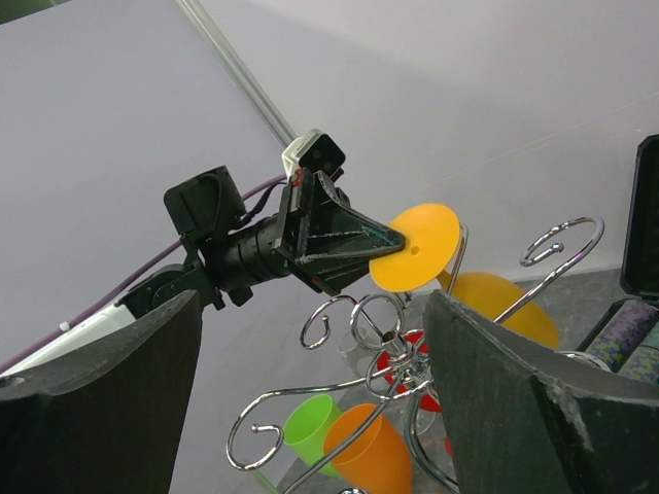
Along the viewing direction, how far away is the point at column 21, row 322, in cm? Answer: I'd estimate 68.8 centimetres.
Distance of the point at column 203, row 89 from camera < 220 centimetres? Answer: yes
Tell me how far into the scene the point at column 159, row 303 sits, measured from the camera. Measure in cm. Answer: Its depth is about 39.5 centimetres.
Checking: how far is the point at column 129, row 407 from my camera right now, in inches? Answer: That's 3.5 inches.
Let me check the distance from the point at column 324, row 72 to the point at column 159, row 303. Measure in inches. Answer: Around 24.5 inches.
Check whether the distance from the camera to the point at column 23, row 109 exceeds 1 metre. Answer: no
